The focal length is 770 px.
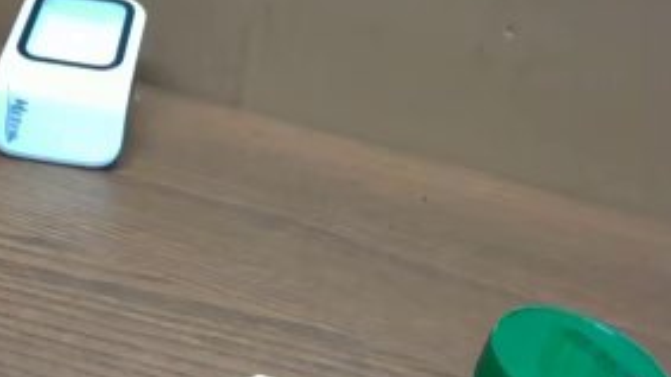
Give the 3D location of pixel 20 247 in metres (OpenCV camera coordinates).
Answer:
(-0.175, 0.034, 0.412)

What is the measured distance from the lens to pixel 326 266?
46.6 cm

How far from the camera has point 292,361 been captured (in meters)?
0.387

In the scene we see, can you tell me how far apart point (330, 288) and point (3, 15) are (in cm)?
42.0

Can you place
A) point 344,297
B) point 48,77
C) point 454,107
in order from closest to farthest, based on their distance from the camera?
point 344,297, point 48,77, point 454,107

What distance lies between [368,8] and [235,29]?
0.110 meters

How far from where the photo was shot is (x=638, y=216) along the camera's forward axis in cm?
62.5

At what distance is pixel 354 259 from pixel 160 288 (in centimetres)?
12.7

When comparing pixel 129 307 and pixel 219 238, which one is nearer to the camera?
pixel 129 307

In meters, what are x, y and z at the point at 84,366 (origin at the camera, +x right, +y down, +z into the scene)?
(-0.116, 0.082, 0.349)

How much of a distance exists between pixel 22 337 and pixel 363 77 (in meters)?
0.353

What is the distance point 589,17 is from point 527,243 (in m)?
0.168

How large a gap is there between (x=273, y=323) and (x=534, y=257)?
0.673 ft

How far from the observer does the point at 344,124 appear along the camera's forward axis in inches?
25.12

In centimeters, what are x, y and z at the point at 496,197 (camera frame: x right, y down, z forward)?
(11.8, 0.6, 59.9)

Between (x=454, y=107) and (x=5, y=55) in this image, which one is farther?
(x=454, y=107)

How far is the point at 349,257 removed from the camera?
0.483 metres

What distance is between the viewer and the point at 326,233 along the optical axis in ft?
1.637

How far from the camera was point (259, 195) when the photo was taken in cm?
52.4

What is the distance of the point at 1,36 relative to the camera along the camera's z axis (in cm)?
66.5

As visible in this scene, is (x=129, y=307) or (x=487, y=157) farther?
(x=487, y=157)

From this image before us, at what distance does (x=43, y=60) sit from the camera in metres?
0.485

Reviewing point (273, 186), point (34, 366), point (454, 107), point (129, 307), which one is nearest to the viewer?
point (34, 366)
